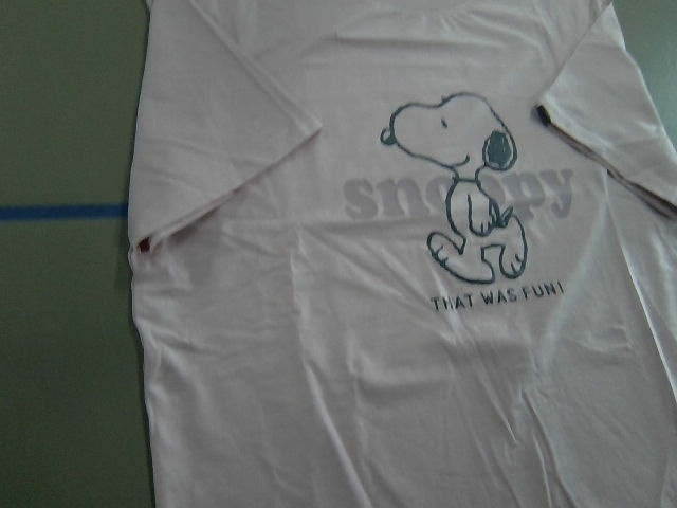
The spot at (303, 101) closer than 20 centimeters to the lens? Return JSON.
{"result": false}

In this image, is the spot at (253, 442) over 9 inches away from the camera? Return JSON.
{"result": true}

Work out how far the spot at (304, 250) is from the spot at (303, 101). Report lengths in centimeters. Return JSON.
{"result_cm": 12.4}

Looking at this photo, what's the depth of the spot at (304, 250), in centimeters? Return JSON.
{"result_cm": 34.5}

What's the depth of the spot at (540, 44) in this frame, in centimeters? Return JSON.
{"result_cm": 46.8}

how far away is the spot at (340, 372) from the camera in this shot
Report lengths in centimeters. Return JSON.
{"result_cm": 32.5}

